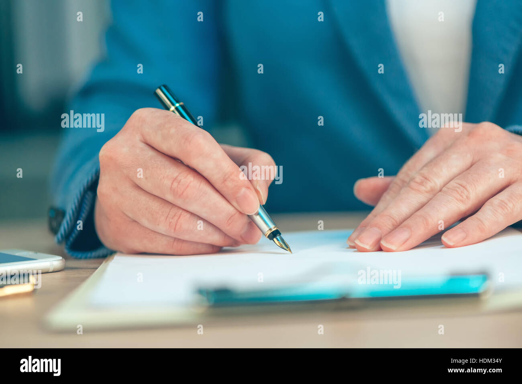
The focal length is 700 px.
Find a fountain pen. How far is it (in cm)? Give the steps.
Pixel: (260, 213)
Edges: (158, 86), (290, 252)
Span in the image = √((290 − 158)² + (252 − 86)²) = 212 px
True span ≈ 12.8 cm
Depth = focal length × true span / span in the image = 700 × 12.8 / 212 = 42.3 cm
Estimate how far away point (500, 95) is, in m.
0.555
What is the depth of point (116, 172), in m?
0.435
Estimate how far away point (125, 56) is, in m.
0.599
